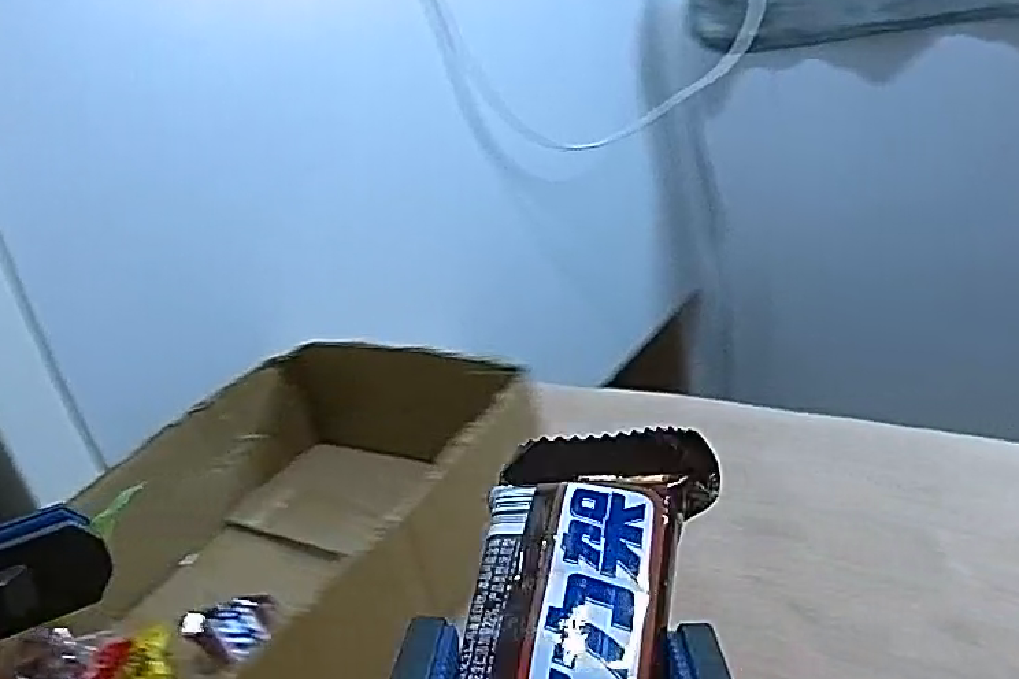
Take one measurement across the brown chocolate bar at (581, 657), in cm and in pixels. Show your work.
True size ≈ 2.8 cm
Endpoints: (463, 647), (661, 664)
Size in the image = √((661 - 463)² + (664 - 647)²) = 199 px
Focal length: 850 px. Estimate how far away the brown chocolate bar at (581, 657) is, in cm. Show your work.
Depth = focal length × true size / size in the image = 850 × 2.8 / 199 = 12.0 cm
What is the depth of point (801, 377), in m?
0.860
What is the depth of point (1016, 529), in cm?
29.5
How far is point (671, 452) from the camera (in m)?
0.140
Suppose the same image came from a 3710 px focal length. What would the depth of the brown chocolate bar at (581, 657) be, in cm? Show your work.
Depth = focal length × true size / size in the image = 3710 × 2.8 / 199 = 52.2 cm
